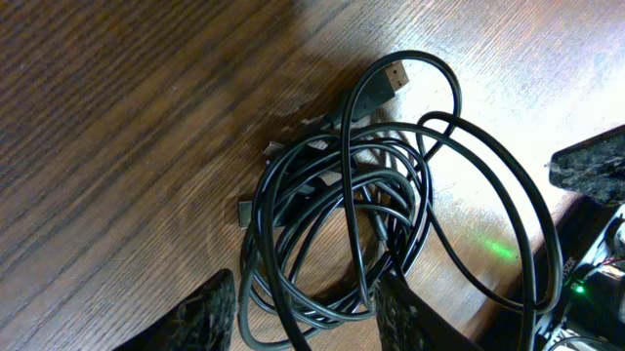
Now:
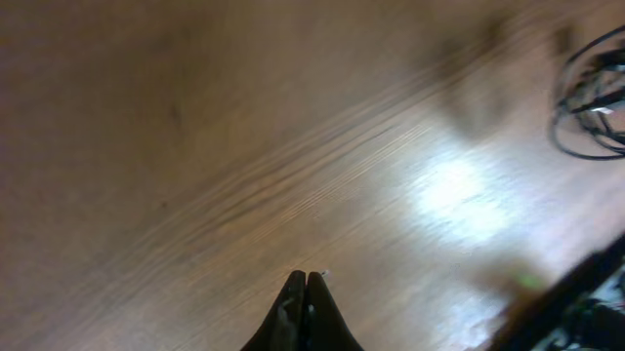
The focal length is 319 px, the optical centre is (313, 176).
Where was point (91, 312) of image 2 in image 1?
out of view
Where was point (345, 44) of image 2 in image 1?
out of view
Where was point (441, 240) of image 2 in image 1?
hidden
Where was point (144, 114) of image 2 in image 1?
out of view
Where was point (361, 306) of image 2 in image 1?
out of view
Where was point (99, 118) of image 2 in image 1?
out of view
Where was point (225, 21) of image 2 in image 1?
out of view
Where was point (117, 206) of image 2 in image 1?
out of view
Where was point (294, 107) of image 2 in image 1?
out of view
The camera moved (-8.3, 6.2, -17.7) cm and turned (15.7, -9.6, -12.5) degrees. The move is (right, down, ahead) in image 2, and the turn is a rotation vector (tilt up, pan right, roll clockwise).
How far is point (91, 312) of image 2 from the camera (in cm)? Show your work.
Same point in image 1: out of view, so can't triangulate
Depth ≈ 25.2 cm
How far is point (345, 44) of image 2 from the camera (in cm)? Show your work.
Same point in image 1: out of view, so can't triangulate
Depth ≈ 28.4 cm
